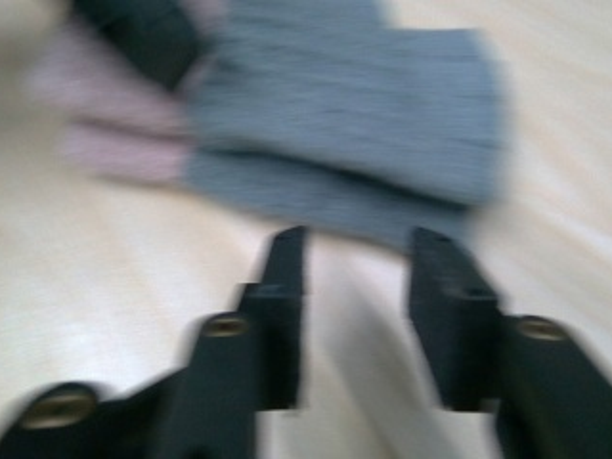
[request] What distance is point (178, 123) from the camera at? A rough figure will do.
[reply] It's 14cm away.
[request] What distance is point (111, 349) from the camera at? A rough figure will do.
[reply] It's 13cm away.
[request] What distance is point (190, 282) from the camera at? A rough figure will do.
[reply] It's 14cm away.
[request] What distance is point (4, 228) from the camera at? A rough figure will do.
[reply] It's 16cm away.
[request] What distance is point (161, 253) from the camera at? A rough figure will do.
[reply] It's 15cm away.
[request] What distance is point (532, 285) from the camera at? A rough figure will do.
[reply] It's 13cm away.
